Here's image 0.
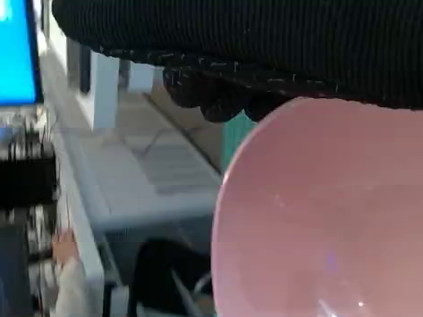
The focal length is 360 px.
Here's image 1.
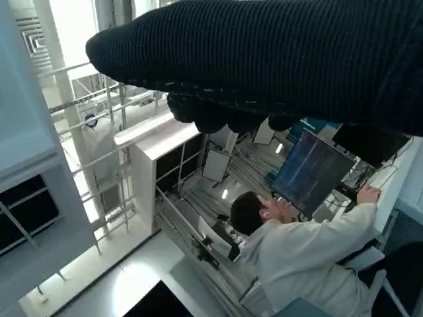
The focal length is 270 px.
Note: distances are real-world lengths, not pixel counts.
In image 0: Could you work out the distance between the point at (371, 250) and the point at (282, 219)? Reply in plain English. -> Just about 3.7 cm.
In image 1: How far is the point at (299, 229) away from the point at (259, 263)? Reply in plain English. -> approx 21.3 cm
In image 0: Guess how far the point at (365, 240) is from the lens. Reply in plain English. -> Roughly 14.3 cm.
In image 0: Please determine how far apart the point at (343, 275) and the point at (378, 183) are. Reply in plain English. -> About 4.6 cm, straight-line.
